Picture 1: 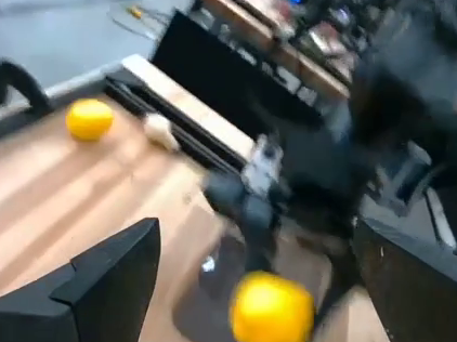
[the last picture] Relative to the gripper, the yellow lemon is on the left.
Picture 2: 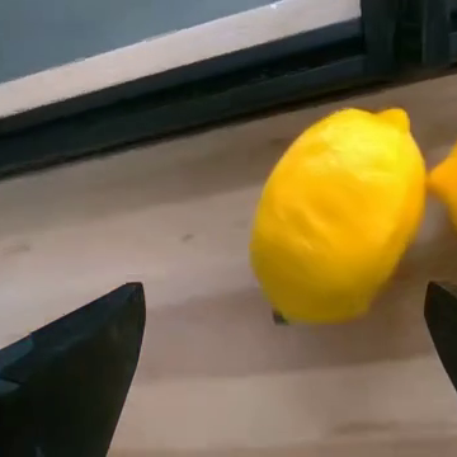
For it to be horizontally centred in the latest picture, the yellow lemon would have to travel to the left.
